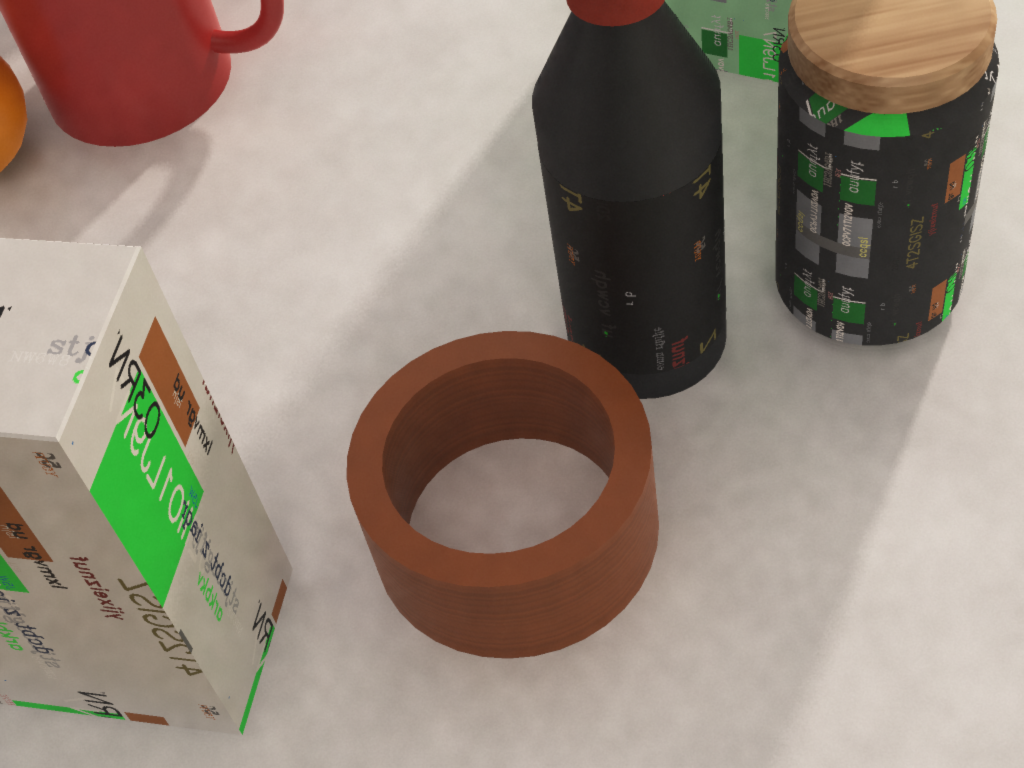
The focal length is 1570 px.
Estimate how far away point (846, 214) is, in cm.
51.5
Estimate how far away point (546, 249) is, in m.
0.62
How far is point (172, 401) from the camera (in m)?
0.44
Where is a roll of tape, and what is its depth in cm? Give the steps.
Pixel: (474, 414)
Opposite edges: (453, 341), (570, 644)
Span in the image = sqrt((570 - 453)^2 + (644 - 341)^2) = 325 px
True span: about 10.9 cm
Distance from the camera = focal length * true span / span in the image = 1570 * 10.9 / 325 = 52.7 cm
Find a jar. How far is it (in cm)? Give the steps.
Pixel: (880, 161)
Opposite edges: (777, 170), (981, 173)
Span in the image = sqrt((981 - 777)^2 + (173 - 170)^2) = 204 px
True span: about 6.6 cm
Distance from the camera = focal length * true span / span in the image = 1570 * 6.6 / 204 = 50.8 cm
